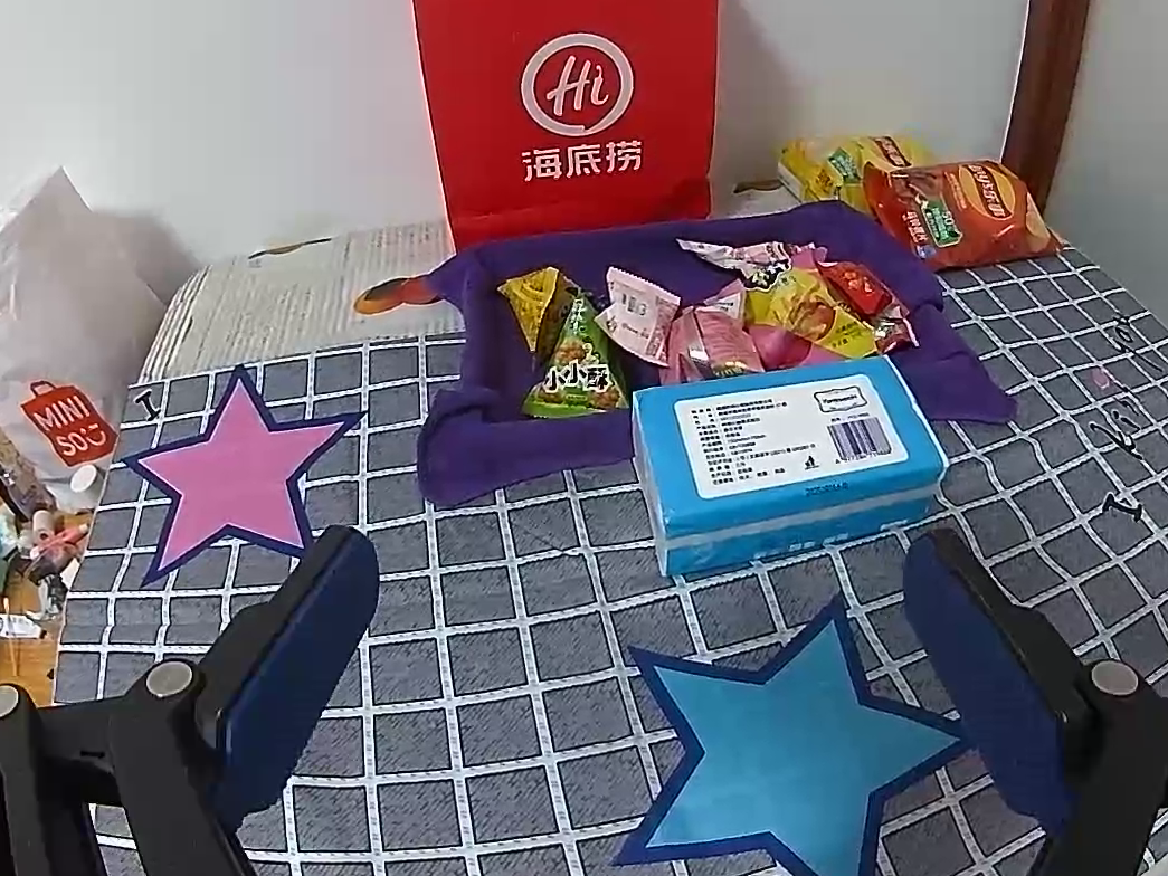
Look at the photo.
Operator: Does a 13cm opening suffice to grasp the blue box seen at [749, 467] across its width?
Robot: Yes.
Operator: Now determine: the white bag seen at [66, 356] or the blue box seen at [749, 467], which is farther from the camera?
Robot: The white bag.
Operator: How far away from the viewer does the pink paper star seen at [234, 477] sit? No need to be exact.
Robot: 39cm.
